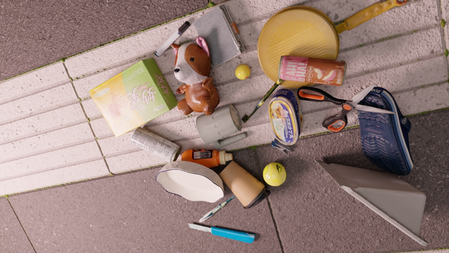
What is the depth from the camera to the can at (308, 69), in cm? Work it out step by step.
Opposite edges: (279, 67), (345, 74)
Physical span across the view ~ 15.4 cm
Span in pixels = sqrt((345 - 279)**2 + (74 - 67)**2) = 66 px
Focal length ~ 320 px
Distance = focal length * physical span / span in pixels = 320 * 15.4 / 66 = 74.7 cm
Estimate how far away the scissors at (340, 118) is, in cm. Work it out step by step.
Opposite edges: (297, 90), (395, 113)
Physical span across the view ~ 23.6 cm
Span in pixels = sqrt((395 - 297)**2 + (113 - 90)**2) = 101 px
Distance = focal length * physical span / span in pixels = 320 * 23.6 / 101 = 74.8 cm
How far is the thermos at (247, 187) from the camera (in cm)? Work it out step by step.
Opposite edges: (228, 163), (259, 202)
Physical span across the view ~ 14.4 cm
Span in pixels = sqrt((259 - 228)**2 + (202 - 163)**2) = 50 px
Distance = focal length * physical span / span in pixels = 320 * 14.4 / 50 = 92.2 cm
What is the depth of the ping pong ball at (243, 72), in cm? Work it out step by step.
Opposite edges: (234, 71), (250, 71)
Physical span across the view ~ 4.2 cm
Span in pixels = 250 - 234 = 16 px
Distance = focal length * physical span / span in pixels = 320 * 4.2 / 16 = 84.0 cm
